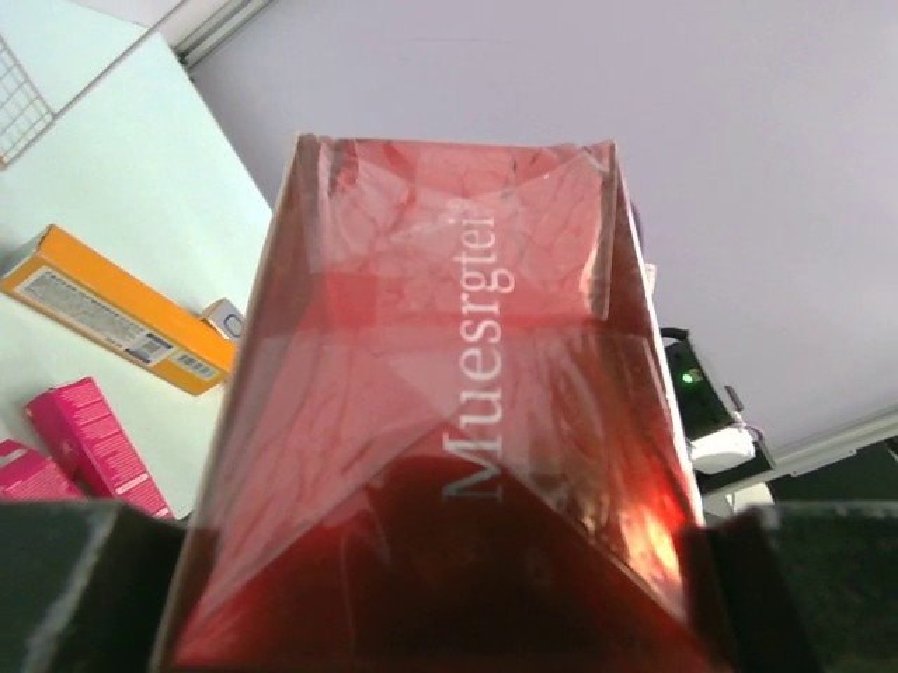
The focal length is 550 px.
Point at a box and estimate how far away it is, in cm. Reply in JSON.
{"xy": [58, 276], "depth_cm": 41.0}
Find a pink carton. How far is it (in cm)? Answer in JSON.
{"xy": [73, 419], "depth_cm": 37.5}
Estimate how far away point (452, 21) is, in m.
0.79
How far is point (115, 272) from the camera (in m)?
0.45
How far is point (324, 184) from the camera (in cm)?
9.0
